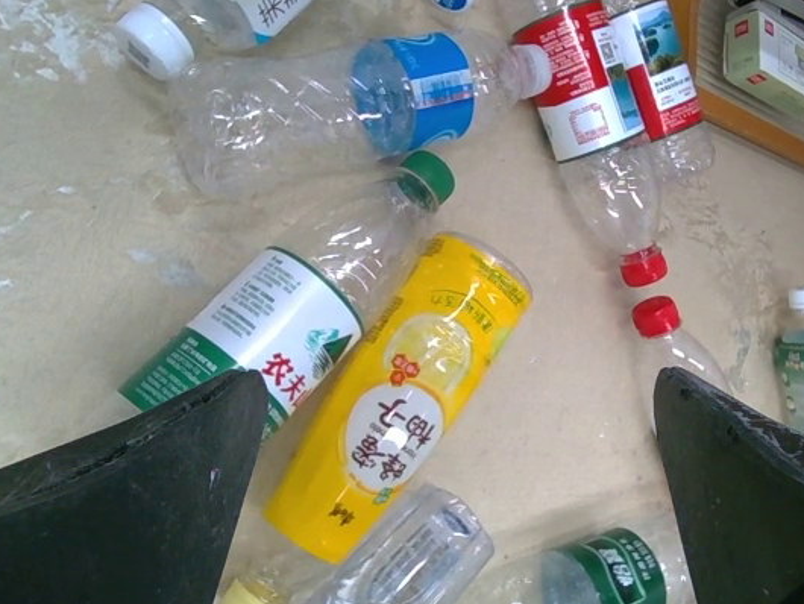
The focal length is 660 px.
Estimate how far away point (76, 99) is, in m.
0.299
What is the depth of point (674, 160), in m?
0.466
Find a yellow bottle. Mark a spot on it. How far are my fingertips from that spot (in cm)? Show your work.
Where the fingertips would meet: pixel (457, 380), depth ≈ 14.8 cm
Yellow bottle: pixel (402, 389), depth ≈ 32.0 cm
Ahead = object depth − fingertip depth = 32.0 − 14.8 = 17.2 cm
Right of the fingertips ≈ -3.5 cm
Down from the fingertips ≈ 3.2 cm
Total distance = √(ahead² + right² + down²) = √(17.2² + (-3.5)² + 3.2²) = 17.8 cm
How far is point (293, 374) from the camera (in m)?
0.289
